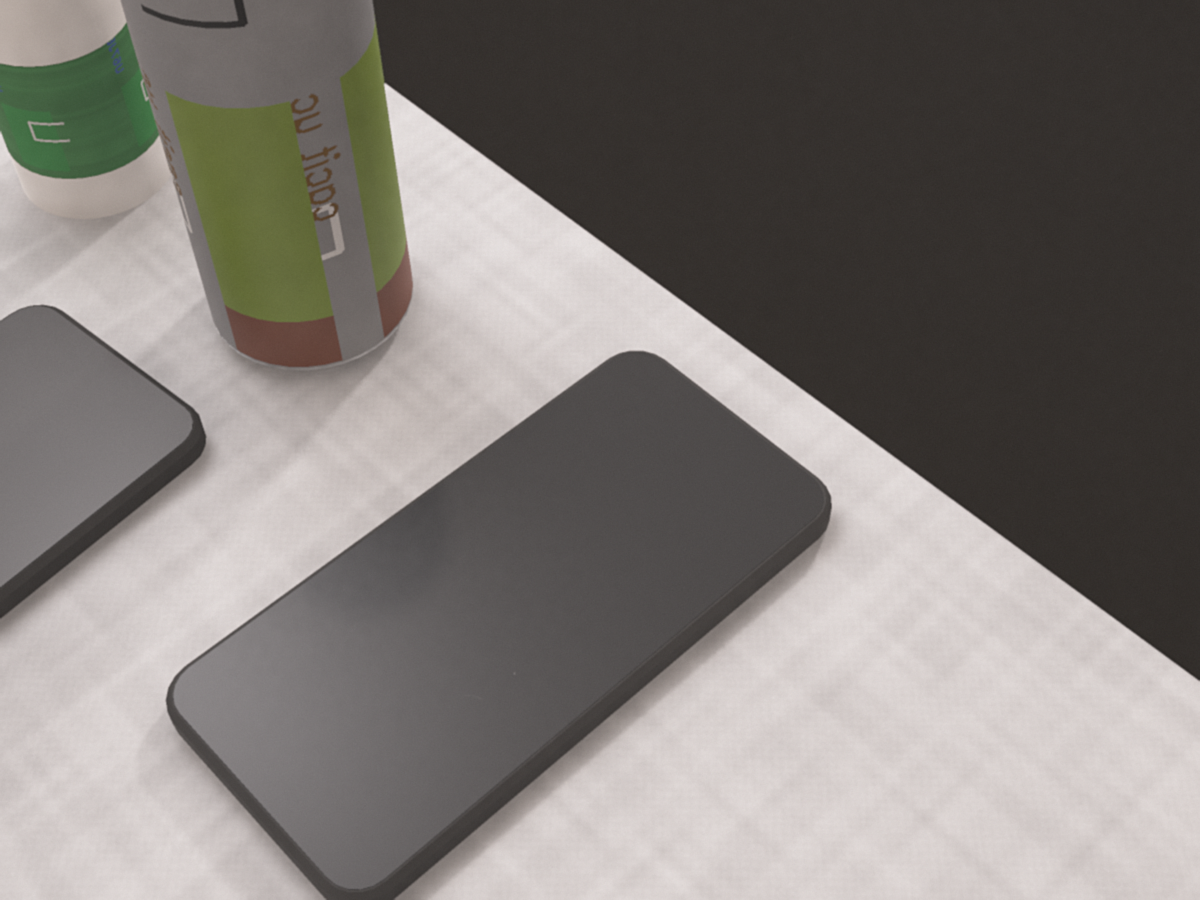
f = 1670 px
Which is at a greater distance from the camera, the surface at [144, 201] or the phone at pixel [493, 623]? The surface at [144, 201]
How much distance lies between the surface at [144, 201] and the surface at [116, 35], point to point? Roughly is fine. 53 mm
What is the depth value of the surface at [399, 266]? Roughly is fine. 421 mm
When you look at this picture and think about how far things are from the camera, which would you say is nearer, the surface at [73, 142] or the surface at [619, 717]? The surface at [619, 717]
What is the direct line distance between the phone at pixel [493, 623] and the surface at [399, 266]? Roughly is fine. 101 mm
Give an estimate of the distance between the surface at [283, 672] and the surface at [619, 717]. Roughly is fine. 74 mm
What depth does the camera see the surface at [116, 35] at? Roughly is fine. 430 mm
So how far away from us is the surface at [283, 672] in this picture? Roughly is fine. 365 mm
